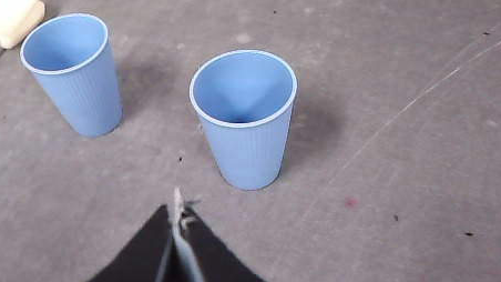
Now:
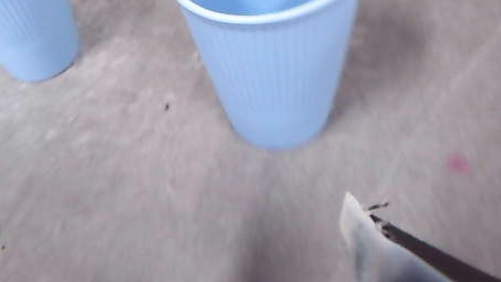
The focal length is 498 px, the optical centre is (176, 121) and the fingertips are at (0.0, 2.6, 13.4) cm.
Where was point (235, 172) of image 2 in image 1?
[222, 202]
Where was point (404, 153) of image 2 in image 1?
[320, 195]
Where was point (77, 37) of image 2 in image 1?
[120, 108]
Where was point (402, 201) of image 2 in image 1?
[316, 222]
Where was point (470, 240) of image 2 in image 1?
[351, 245]
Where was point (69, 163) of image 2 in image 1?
[118, 191]
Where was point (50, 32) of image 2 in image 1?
[107, 108]
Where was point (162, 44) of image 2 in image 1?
[177, 117]
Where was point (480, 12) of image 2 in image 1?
[376, 112]
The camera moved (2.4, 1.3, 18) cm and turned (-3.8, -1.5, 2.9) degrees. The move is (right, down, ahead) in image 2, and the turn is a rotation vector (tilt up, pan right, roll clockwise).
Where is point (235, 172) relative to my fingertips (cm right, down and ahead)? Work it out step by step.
Match in image 1: (222, 202)
Lens distortion: small
With the camera's turn undone = (222, 202) rotated by (3.8, 1.5, -2.9) degrees = (238, 166)
Shift in y = 166 - 172 = -6 px, too small to triangulate
Depth by eye ≈ 27.1 cm
Right of the camera = (x - centre x) * depth / focal length = (235 - 176) * 27.1 / 498 = 3.2 cm
Down from the camera = (y - centre y) * depth / focal length = (172 - 121) * 27.1 / 498 = 2.8 cm
From the fingertips = (right, down, depth) - fingertips = (3.2, 2.8, 27.1) - (0.0, 2.6, 13.4) = (3.2, 0.2, 13.7) cm
Would closing now pinch that exact spot? no
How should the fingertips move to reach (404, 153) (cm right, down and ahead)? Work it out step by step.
Match in image 1: (320, 195)
Lens distortion: small
With the camera's turn undone = (320, 195) rotated by (3.8, 1.5, -2.9) degrees = (336, 154)
Shift in x = 336 - 404 = -68 px
Pixels from centre = 336 - 176 = 160 px
Depth = (focal length * move right - pixels from centre * move ahead) / shift = (498 * 2.4 - 160 * 18) / (-68) = (1195.2 - 2880) / (-68) = -1684.8 / (-68) = 24.8 cm
Right of the camera = (x - centre x) * depth / focal length = (404 - 176) * 24.8 / 498 = 11.4 cm
Down from the camera = (y - centre y) * depth / focal length = (153 - 121) * 24.8 / 498 = 1.6 cm
From the fingertips = (right, down, depth) - fingertips = (11.4, 1.6, 24.8) - (0.0, 2.6, 13.4) = (11.4, -1.0, 11.4) cm
Would closing now pinch that exact spot? no
